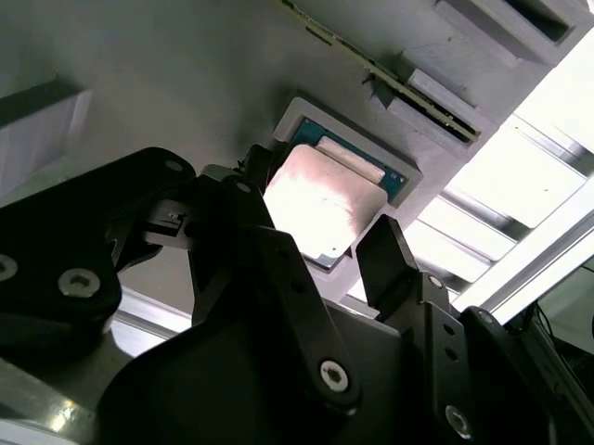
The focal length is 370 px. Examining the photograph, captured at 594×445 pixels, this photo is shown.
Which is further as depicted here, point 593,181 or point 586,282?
point 586,282

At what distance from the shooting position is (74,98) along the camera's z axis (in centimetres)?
13.5

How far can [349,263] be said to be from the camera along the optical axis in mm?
176

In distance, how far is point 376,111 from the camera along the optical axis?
13.9cm

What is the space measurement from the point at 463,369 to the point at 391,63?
10.1cm

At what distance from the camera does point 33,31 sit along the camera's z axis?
130 millimetres

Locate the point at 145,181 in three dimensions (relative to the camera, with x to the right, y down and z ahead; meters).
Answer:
(-0.040, -0.010, 0.096)

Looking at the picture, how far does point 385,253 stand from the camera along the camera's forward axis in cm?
13.7

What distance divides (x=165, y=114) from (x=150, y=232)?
0.060m

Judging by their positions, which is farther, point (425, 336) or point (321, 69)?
point (321, 69)

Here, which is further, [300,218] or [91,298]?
[300,218]

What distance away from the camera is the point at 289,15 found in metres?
0.124

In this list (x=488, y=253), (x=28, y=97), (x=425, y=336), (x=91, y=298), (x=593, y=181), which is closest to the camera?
(x=91, y=298)

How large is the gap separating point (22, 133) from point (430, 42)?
137 mm

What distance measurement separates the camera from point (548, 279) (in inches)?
7.38

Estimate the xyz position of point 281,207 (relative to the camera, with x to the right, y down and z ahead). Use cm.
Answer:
(-0.6, -0.5, 14.7)

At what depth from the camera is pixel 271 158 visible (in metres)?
0.140

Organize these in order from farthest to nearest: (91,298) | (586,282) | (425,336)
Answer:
1. (586,282)
2. (425,336)
3. (91,298)

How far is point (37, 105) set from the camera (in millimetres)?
120

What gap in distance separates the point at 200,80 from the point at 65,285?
0.319ft

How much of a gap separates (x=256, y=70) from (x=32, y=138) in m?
0.079

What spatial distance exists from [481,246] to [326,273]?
0.079m

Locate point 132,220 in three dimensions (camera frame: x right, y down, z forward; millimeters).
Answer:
(-41, 0, 91)
